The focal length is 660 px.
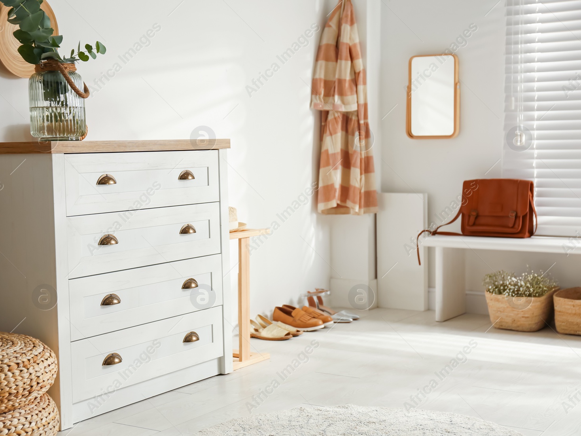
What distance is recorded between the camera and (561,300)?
3628 mm

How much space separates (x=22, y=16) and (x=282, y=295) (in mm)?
2348

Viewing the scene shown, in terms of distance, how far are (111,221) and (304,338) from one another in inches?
61.5

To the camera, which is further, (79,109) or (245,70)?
(245,70)

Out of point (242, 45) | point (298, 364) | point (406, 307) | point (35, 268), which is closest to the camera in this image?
point (35, 268)

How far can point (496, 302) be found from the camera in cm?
379

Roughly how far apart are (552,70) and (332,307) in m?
2.02

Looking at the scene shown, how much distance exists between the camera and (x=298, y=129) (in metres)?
4.22

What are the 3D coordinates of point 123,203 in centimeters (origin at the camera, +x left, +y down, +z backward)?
(63, -6, -250)

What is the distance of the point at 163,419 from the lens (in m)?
2.43

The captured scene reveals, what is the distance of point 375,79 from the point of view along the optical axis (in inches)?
176

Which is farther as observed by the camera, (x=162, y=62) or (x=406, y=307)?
(x=406, y=307)

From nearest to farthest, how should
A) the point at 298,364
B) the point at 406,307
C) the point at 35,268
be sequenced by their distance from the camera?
the point at 35,268 → the point at 298,364 → the point at 406,307

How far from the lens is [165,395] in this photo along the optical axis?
106 inches

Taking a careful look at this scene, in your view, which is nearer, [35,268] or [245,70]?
[35,268]

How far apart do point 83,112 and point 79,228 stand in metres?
0.45

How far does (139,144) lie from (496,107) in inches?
98.3

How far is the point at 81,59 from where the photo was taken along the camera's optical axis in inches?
97.7

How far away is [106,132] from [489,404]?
1968 mm

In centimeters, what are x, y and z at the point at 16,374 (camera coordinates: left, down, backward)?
(83, 47, -200)

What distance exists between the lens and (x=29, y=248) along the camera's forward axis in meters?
2.32

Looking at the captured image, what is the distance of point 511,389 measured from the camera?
273 cm

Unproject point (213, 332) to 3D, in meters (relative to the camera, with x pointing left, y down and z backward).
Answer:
(0.34, 0.50, -2.91)
